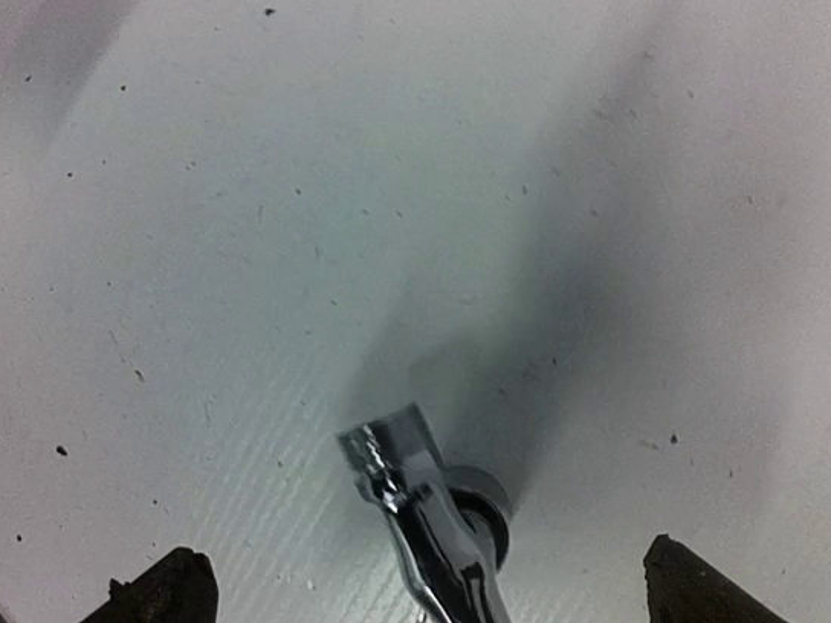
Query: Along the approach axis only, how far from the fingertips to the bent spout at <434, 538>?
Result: 1.2 centimeters
